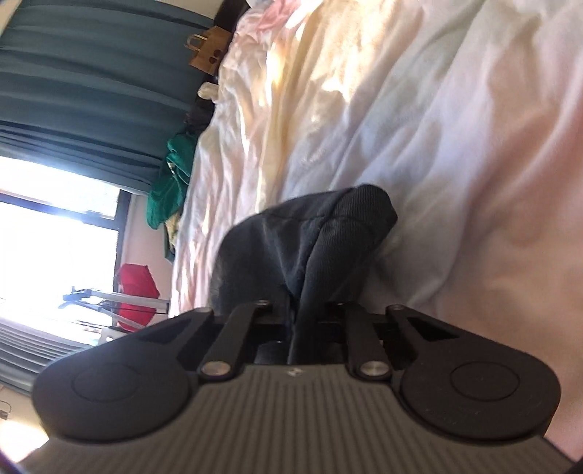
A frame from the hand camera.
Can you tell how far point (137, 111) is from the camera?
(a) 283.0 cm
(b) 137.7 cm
b
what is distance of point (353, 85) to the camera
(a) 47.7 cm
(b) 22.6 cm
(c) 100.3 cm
b
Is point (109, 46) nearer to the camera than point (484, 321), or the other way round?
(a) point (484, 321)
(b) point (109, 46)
a
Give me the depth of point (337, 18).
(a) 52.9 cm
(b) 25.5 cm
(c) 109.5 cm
b
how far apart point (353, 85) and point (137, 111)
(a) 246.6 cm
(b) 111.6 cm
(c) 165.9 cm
c
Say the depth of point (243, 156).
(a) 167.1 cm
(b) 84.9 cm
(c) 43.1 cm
c
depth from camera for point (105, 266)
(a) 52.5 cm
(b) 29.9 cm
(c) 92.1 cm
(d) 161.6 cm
d
